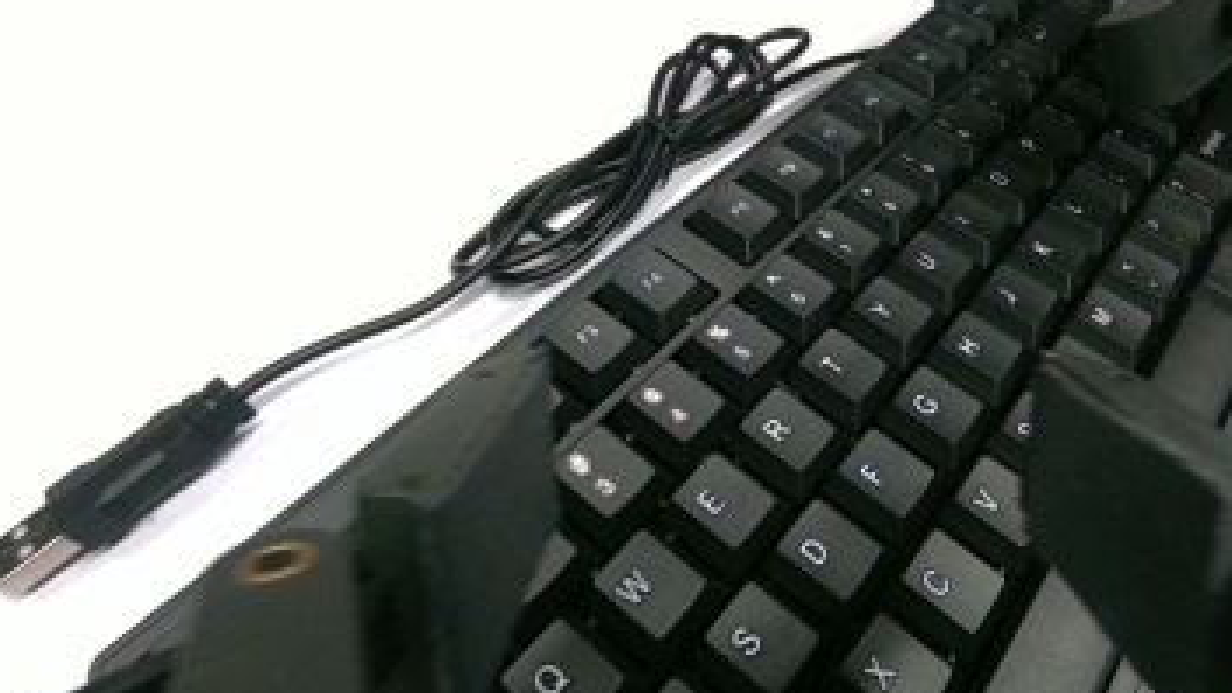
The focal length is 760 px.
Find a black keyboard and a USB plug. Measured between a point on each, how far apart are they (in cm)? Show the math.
Black keyboard: pixel (799, 614), depth: about 12.0 cm
USB plug: pixel (120, 484), depth: about 13.3 cm
Offset across the image: about 12.0 cm
Depth offset = 13.3 - 12.0 = 1.3 cm
Total distance = sqrt(offset across the image^2 + depth offset^2) = sqrt(12.0^2 + 1.3^2) = 12.1 cm
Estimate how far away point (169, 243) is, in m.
0.178
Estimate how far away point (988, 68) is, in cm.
21.6
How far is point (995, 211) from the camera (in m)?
0.180
